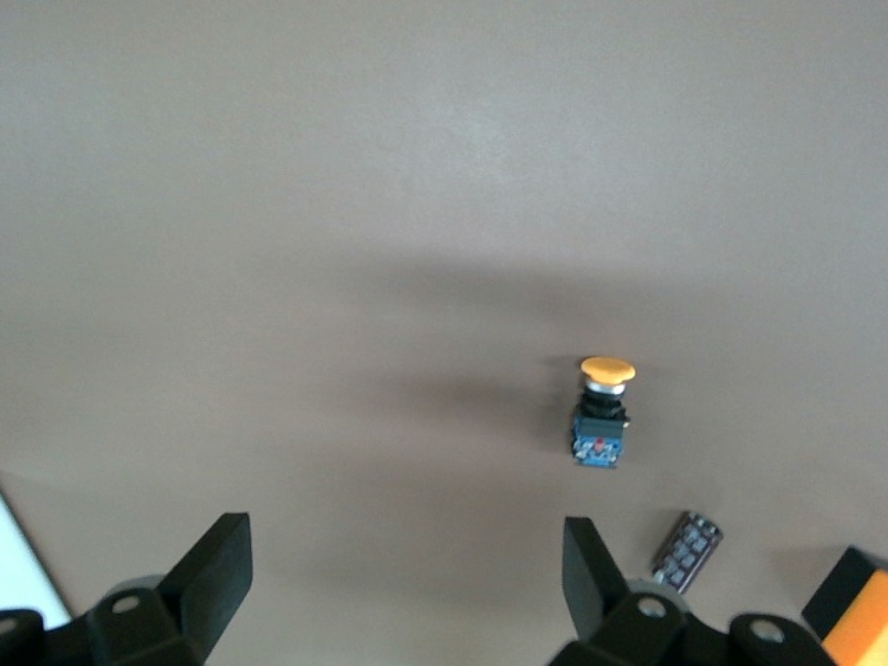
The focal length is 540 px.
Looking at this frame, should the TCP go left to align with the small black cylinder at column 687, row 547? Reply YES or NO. NO
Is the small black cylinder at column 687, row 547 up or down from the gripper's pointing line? down
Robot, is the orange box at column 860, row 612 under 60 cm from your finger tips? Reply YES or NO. YES
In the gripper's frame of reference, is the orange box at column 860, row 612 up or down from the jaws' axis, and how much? down by 17 cm
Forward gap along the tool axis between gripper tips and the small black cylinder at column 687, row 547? 24 cm
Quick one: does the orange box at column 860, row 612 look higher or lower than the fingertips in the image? lower
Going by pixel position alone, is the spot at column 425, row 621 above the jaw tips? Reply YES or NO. NO
